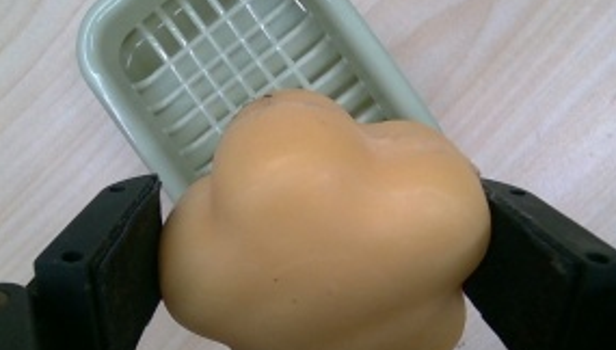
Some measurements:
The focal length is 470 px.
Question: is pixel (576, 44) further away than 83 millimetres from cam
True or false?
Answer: true

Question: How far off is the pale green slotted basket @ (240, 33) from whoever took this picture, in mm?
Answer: 176 millimetres

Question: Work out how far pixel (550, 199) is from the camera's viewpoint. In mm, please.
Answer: 182 millimetres

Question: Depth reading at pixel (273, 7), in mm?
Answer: 176 millimetres

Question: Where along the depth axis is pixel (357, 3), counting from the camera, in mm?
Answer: 184 millimetres

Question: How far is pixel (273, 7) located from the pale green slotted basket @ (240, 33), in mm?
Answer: 15 millimetres

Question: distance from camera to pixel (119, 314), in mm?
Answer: 72 millimetres

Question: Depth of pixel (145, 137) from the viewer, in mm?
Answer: 158 millimetres

